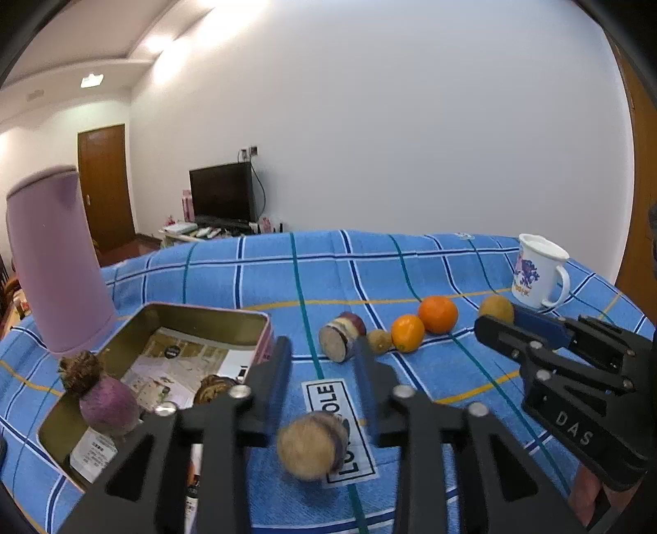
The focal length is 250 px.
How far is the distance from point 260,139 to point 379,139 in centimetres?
85.2

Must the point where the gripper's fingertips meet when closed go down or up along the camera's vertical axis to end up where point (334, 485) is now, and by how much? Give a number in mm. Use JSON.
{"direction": "down", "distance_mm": 93}

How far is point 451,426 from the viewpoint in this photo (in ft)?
0.20

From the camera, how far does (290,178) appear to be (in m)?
1.53

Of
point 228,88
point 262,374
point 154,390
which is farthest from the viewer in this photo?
point 228,88

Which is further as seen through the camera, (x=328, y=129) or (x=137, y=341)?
(x=328, y=129)

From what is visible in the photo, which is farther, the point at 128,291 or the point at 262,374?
the point at 128,291

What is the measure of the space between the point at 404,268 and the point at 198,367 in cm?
29.4

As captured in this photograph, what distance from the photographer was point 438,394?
0.18m

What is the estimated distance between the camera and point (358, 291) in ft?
1.05

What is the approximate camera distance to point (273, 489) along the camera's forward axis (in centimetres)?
11.6

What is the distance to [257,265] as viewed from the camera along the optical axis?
1.081 ft

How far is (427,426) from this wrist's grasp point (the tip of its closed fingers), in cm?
7.7

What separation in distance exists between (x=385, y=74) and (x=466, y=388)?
1460mm

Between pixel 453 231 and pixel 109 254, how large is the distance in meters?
4.24

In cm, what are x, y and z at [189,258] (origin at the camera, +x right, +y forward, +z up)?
(-19.0, 32.6, 3.2)

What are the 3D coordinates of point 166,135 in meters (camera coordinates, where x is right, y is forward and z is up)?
(-1.738, 2.076, 1.632)

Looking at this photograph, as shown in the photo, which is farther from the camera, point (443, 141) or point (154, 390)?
point (443, 141)

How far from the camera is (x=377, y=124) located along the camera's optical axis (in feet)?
3.71

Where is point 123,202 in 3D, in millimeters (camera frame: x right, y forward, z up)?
(-3177, 2961, 1256)

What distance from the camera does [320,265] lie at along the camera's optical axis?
0.34m

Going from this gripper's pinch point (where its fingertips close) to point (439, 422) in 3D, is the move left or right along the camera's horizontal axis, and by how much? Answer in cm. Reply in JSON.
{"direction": "right", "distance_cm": 3.8}

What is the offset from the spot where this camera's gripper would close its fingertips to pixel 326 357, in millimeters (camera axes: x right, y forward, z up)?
(5, 103, -39)

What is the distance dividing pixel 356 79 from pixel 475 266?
1312 mm

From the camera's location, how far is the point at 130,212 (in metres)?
3.12

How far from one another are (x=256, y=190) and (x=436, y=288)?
1.63 metres

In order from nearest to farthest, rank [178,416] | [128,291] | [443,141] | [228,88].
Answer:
1. [178,416]
2. [128,291]
3. [443,141]
4. [228,88]
